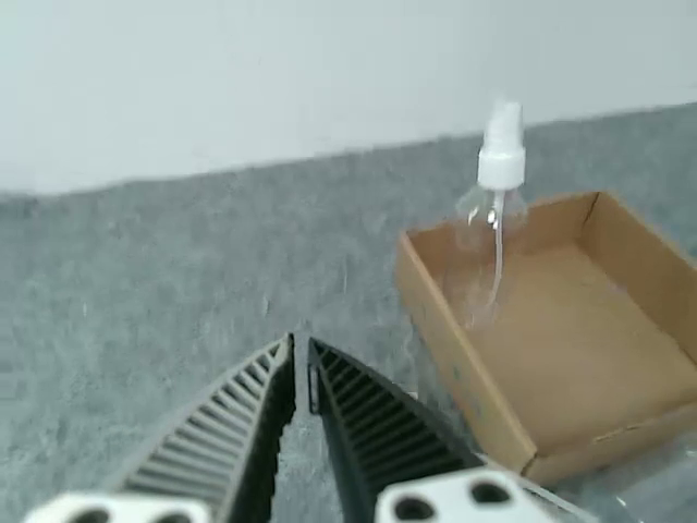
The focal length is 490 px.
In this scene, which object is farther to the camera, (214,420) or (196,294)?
(196,294)

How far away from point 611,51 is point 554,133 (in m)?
0.087

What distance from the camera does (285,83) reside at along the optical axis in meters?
0.392

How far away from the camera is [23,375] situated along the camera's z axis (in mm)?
267

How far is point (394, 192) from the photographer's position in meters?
0.369

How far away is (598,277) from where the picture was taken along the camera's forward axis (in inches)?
12.11

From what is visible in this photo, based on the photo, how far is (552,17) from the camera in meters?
0.400

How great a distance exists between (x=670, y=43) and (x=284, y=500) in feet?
1.556

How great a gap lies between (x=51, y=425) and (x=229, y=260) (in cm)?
13.2

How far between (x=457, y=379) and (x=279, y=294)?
0.119 meters

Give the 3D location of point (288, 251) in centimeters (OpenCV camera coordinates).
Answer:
(-3.4, -0.4, 32.9)

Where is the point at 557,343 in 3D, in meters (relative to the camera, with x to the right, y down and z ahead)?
(0.122, 0.048, 0.279)

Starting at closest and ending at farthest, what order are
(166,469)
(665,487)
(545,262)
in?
(166,469) < (665,487) < (545,262)

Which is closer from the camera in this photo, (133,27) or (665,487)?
(665,487)

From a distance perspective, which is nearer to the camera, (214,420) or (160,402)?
(214,420)

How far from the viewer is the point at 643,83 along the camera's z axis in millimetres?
451

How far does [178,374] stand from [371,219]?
164 millimetres

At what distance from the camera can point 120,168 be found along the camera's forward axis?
413mm

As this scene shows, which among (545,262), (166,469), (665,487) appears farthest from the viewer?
(545,262)

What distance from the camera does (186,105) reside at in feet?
1.269

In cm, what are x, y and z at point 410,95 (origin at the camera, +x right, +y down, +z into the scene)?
(5.9, -13.5, 41.4)

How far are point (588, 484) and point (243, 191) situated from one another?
27.5 centimetres

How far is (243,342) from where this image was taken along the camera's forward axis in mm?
284
